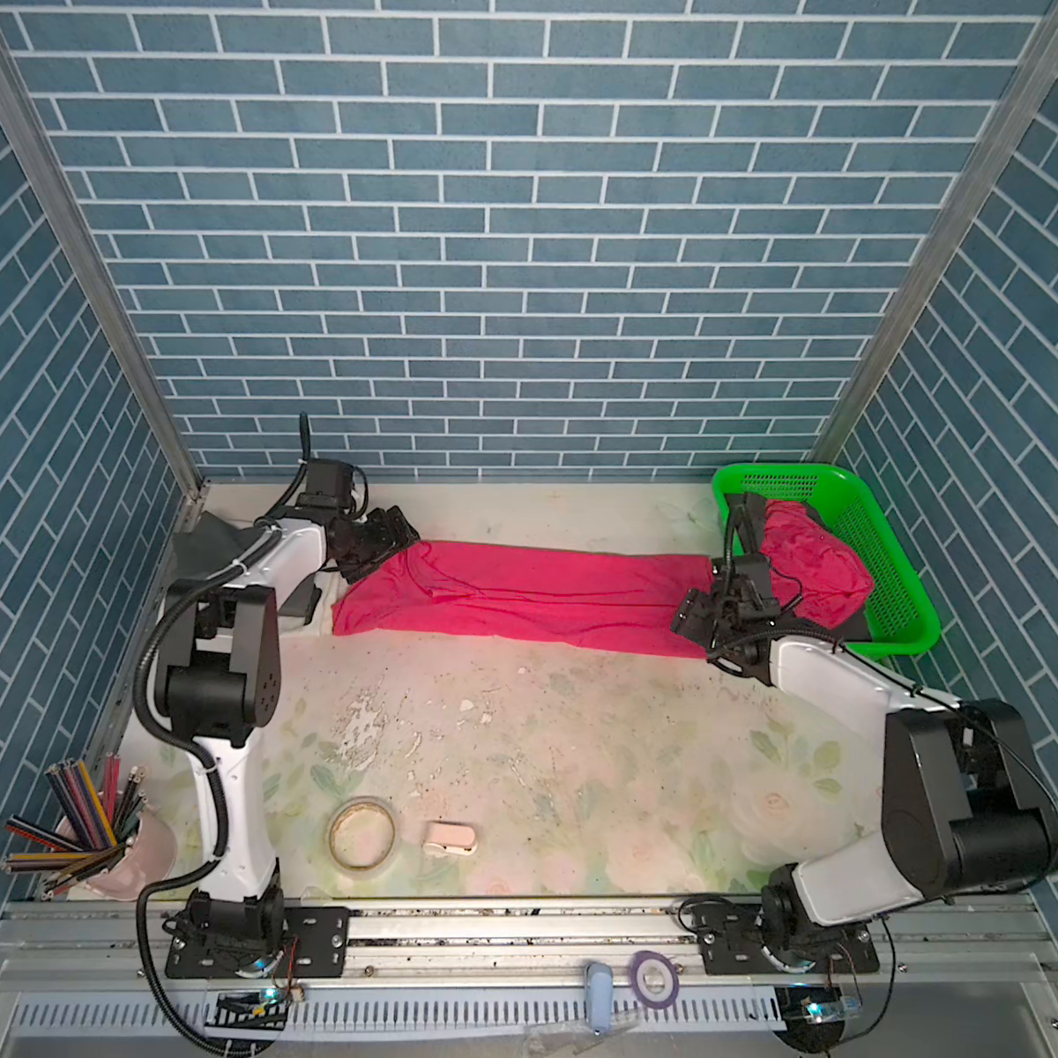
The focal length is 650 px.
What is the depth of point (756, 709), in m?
0.954
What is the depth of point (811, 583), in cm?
98.6
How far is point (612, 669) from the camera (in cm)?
98.7
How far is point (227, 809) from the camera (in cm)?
59.8
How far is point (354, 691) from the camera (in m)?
0.961
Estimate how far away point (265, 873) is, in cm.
65.7
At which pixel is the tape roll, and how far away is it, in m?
(362, 833), 0.835 m
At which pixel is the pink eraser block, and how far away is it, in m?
(442, 833), 0.807 m
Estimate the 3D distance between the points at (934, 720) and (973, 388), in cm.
61.7
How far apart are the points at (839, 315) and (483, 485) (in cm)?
65.5
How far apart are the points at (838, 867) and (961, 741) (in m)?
0.173
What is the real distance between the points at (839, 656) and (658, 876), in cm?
38.9
